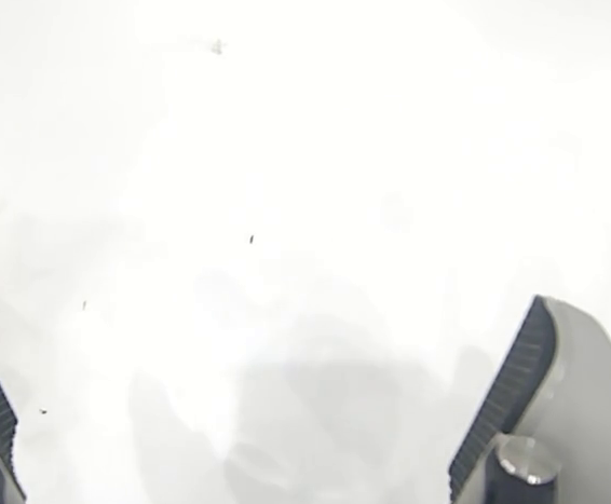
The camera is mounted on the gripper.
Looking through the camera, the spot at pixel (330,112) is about 23.5 cm away.
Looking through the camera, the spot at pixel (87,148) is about 24.9 cm away.
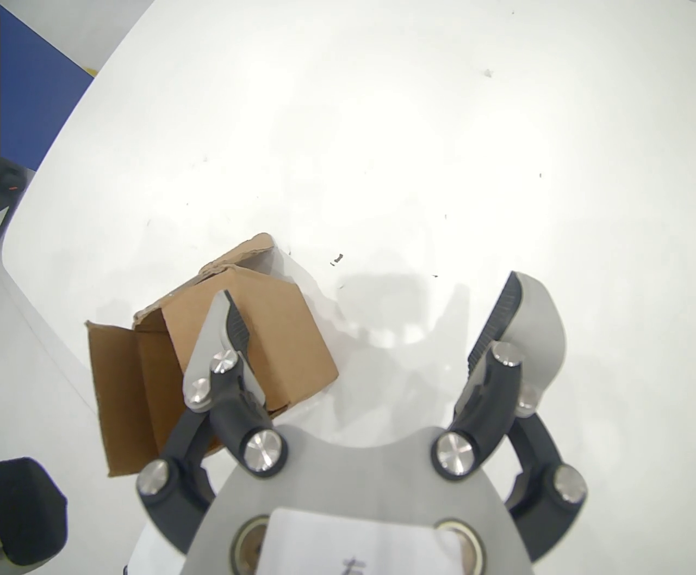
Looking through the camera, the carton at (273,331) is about 13.5 cm away.
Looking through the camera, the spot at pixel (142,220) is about 26.3 cm away.
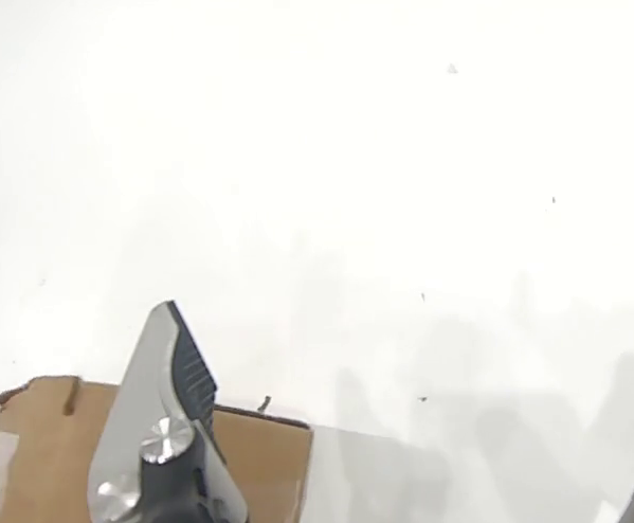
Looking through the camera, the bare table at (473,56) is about 28.4 cm away.
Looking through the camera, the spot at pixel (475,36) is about 29.0 cm away.
